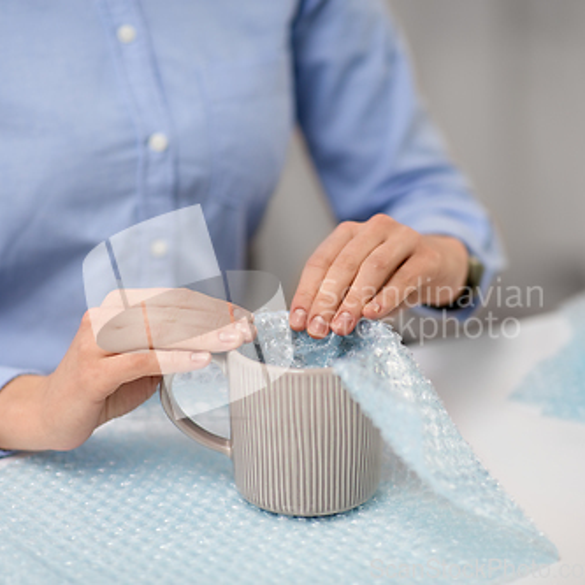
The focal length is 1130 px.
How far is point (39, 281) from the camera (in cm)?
87.6
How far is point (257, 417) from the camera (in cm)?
62.7
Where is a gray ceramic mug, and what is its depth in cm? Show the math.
Pixel: (292, 438)
Opposite edges: (166, 376), (376, 485)
Span in pixels = √((376 − 166)² + (485 − 376)²) = 237 px
Actual span ≈ 13.3 cm
Depth = focal length × actual span / span in pixels = 1130 × 13.3 / 237 = 63.4 cm
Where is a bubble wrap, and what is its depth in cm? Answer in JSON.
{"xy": [204, 513], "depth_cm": 65.1}
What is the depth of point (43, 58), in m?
0.824
